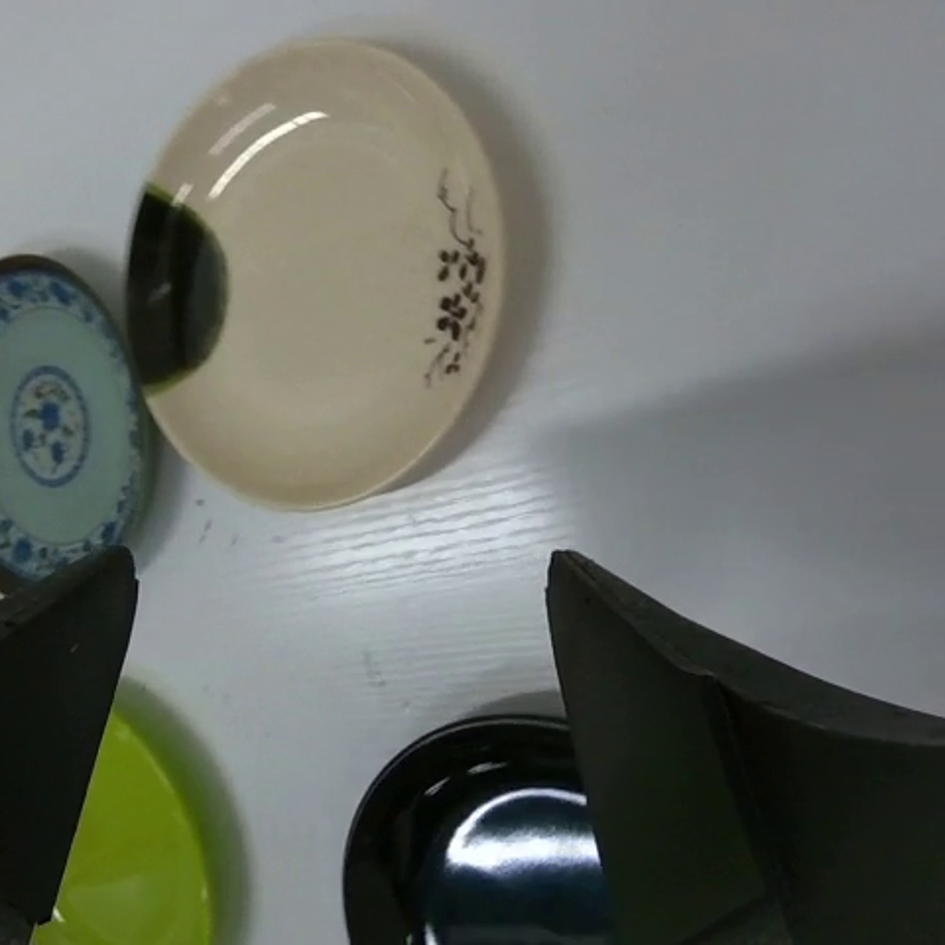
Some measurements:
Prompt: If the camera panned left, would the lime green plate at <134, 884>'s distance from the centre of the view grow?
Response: No.

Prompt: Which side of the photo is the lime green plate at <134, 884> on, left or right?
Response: Left.

